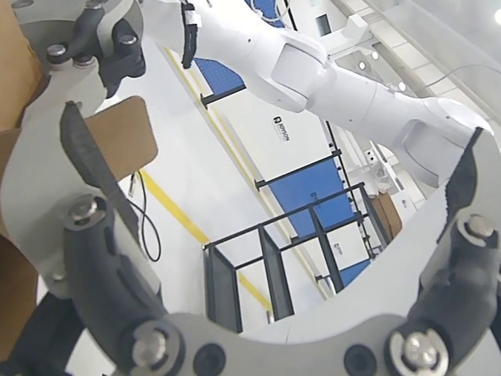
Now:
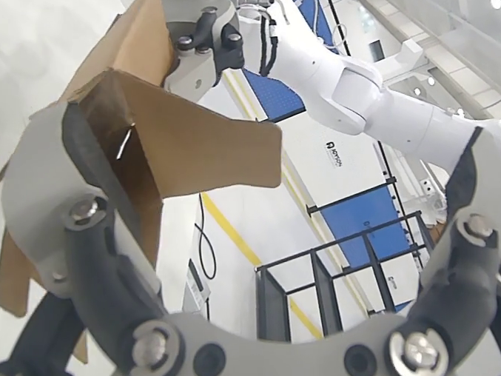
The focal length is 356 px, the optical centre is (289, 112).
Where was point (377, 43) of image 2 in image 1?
[323, 17]
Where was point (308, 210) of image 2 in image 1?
[257, 184]
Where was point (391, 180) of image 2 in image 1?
[337, 153]
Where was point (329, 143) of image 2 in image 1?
[276, 118]
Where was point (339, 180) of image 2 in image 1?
[286, 154]
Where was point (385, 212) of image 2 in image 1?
[331, 183]
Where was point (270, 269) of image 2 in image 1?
[218, 246]
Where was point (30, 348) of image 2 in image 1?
on the gripper
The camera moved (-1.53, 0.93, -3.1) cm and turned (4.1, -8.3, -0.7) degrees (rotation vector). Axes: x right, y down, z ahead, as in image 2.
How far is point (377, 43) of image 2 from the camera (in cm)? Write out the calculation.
Same point in image 1: (323, 17)
Lens distortion: small
With the camera's turn undone = (323, 17) rotated by (-4.1, 8.3, 0.7) degrees = (376, 43)
Disparity in x = 376 - 377 = -1 px, too small to triangulate
Depth: about 624.8 cm
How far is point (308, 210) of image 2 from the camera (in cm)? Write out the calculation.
Same point in image 1: (257, 184)
Lens distortion: small
With the camera's turn undone = (257, 184) rotated by (-4.1, 8.3, 0.7) degrees = (308, 211)
Disparity in y = 211 - 210 = 1 px, too small to triangulate
Depth: about 393.8 cm
